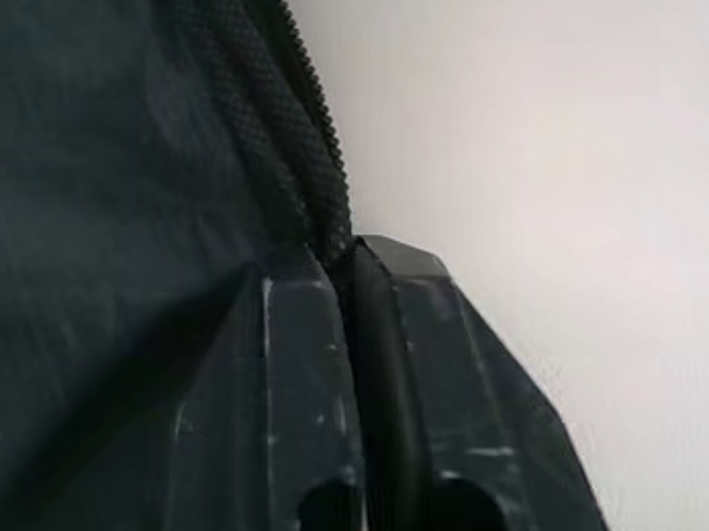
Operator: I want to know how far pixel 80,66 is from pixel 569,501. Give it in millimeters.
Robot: 87
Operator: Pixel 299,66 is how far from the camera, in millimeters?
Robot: 107
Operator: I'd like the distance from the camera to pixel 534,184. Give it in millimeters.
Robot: 117
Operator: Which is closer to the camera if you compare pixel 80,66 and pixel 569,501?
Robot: pixel 569,501
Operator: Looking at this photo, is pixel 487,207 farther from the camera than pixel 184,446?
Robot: yes
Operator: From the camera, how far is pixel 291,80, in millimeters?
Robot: 106
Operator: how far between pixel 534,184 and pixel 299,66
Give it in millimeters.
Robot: 37
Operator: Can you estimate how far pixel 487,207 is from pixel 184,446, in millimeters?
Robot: 65
